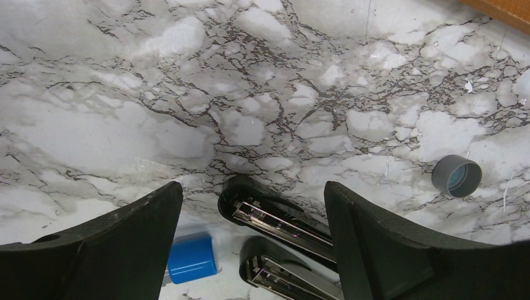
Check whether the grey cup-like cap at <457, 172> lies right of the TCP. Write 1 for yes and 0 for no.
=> 1
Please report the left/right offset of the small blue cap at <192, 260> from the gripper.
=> Left: 45 millimetres
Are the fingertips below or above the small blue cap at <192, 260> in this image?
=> Above
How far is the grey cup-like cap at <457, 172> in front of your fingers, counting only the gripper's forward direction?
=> 50 millimetres
